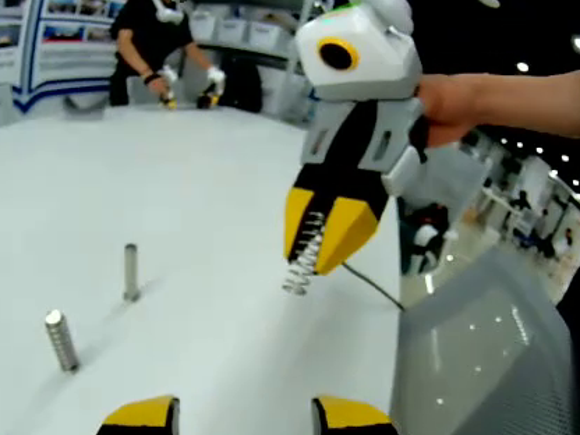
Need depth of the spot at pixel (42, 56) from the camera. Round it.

132 cm

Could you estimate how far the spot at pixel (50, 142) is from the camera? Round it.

55 cm

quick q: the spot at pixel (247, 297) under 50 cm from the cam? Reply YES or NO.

YES

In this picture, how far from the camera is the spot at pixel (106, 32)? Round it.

177 cm

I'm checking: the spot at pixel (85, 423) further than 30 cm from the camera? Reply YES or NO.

NO

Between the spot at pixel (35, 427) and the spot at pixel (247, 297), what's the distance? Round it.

23 cm

